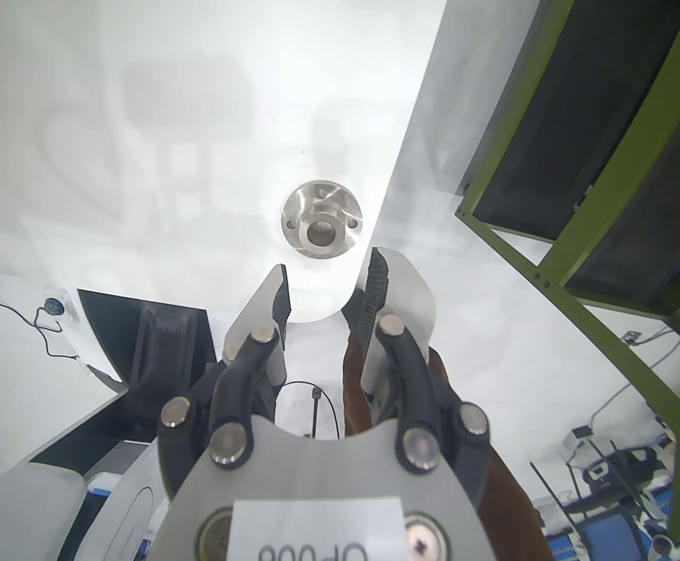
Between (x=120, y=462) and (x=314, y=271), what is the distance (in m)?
0.75

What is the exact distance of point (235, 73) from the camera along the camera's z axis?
134 millimetres

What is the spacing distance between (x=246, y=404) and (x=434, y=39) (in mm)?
183

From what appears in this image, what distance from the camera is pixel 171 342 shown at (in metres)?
0.65

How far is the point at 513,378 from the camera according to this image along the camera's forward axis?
1.29 metres

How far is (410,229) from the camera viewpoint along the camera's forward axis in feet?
2.76

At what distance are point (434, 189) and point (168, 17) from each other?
77.8cm

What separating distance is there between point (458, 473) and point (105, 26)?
24.5 centimetres

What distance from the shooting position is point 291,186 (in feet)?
0.55

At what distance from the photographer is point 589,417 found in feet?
5.26

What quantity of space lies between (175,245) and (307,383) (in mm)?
1212

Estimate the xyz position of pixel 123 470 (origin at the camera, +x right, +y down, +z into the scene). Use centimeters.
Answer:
(-47.1, 45.8, 52.8)

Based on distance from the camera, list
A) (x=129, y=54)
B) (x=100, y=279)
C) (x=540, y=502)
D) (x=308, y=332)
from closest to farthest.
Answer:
(x=129, y=54) < (x=100, y=279) < (x=308, y=332) < (x=540, y=502)

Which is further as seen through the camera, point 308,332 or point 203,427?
point 308,332

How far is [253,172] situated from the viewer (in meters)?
0.16

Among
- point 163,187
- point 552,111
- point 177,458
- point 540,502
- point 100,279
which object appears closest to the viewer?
point 177,458

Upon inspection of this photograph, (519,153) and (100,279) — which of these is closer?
(100,279)

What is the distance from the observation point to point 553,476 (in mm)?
2036

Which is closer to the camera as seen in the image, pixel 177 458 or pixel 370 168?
pixel 177 458

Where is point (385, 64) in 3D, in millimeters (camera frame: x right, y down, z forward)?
(29, -111, 131)

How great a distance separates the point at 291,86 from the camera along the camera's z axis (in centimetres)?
13.7

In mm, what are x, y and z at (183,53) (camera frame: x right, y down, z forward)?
(-80, -117, 129)

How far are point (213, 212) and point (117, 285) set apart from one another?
123mm
